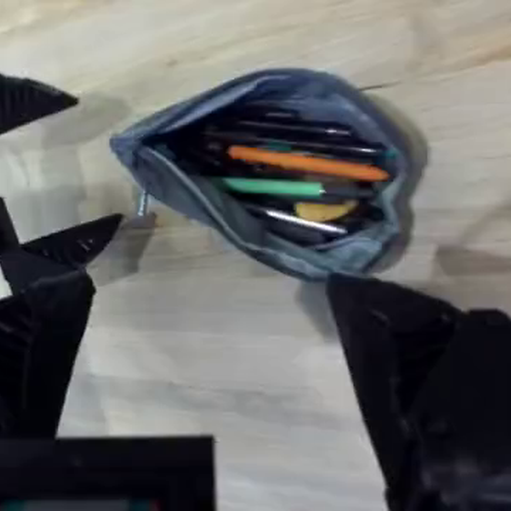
the bag near (311, 92)_width - 113 mm
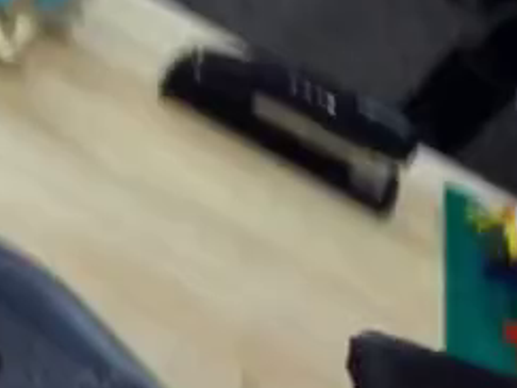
the black stapler near (330, 128)_width - 56 mm
